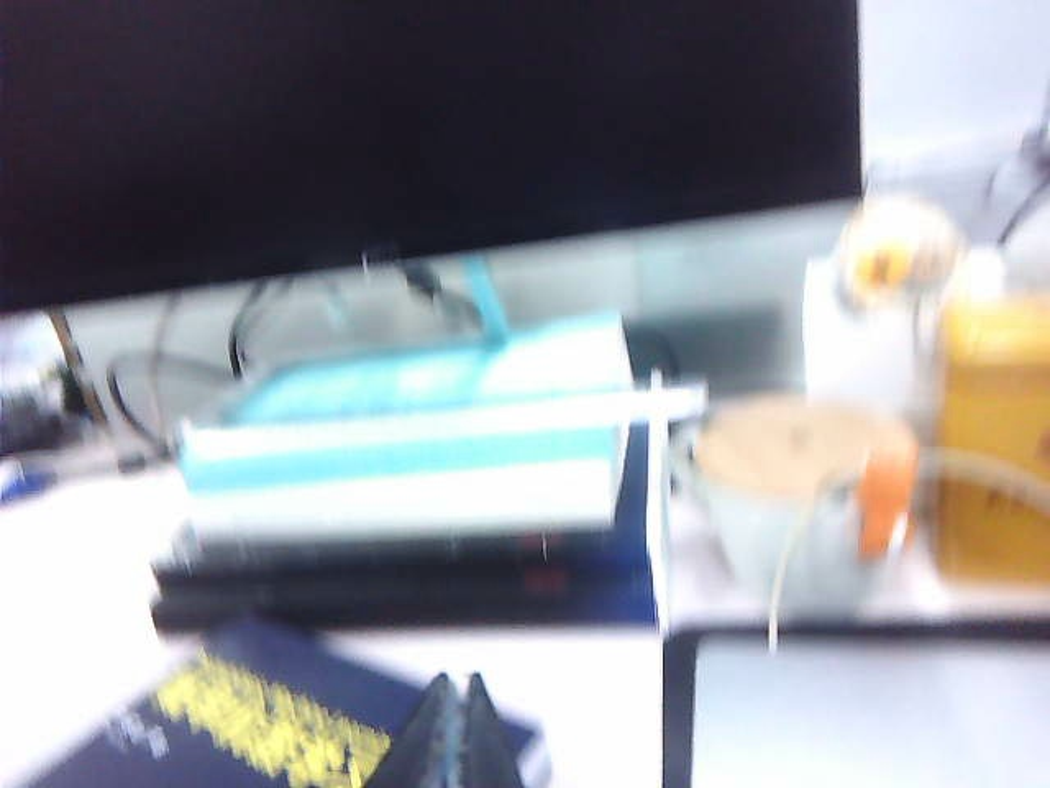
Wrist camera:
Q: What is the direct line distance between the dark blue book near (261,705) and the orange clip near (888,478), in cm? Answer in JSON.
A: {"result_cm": 29.8}
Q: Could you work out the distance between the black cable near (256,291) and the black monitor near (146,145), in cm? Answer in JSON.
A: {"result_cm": 20.0}
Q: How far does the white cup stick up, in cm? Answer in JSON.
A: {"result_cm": 6.9}
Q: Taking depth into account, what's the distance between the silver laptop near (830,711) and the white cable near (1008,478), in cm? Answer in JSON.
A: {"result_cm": 14.4}
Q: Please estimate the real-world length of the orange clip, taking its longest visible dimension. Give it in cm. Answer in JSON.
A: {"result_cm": 6.0}
